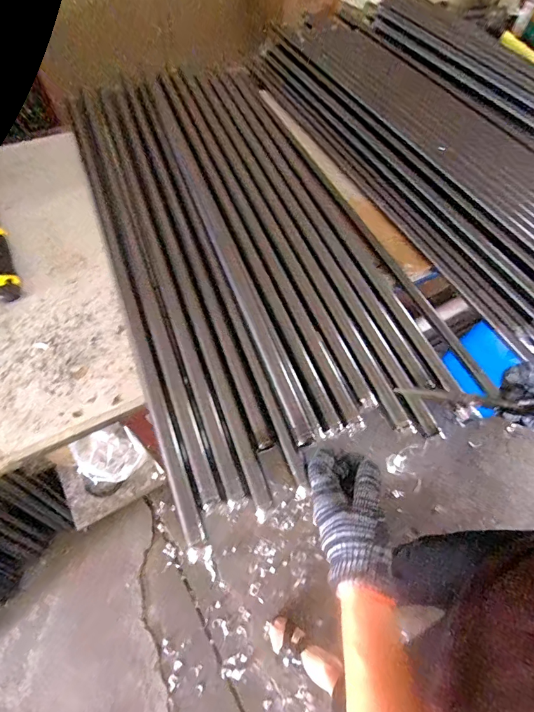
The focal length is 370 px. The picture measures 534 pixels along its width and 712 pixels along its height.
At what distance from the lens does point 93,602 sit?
3.359 feet

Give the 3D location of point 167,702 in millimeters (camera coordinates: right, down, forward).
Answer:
(-256, 894, 948)

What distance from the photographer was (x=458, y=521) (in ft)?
3.858

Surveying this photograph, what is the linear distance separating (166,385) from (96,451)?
0.608 metres

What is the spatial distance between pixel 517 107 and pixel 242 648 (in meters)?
1.405

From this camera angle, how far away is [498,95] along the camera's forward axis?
702 mm

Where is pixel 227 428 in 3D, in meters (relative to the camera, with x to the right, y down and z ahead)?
(-0.046, 0.084, 0.426)

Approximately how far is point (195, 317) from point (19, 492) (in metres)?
0.827

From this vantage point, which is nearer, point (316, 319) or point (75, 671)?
point (316, 319)

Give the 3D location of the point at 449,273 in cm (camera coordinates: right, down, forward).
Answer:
(28.8, -13.1, 58.0)

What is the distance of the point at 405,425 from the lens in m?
0.440

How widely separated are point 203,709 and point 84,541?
1.739ft

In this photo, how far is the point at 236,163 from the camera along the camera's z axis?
2.176 feet

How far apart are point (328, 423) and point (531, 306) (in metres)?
0.353

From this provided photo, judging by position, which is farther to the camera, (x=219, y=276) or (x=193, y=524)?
(x=219, y=276)

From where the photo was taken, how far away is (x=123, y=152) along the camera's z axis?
654mm

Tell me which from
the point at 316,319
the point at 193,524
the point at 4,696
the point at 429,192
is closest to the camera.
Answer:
the point at 193,524

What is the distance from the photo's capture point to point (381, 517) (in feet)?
1.112

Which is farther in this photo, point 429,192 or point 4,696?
point 4,696

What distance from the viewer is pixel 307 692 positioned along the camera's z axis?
960mm

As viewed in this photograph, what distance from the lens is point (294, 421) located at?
41.5 cm

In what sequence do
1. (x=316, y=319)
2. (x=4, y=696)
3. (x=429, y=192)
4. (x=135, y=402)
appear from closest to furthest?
(x=135, y=402) → (x=316, y=319) → (x=429, y=192) → (x=4, y=696)

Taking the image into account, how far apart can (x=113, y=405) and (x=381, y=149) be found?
0.634 meters
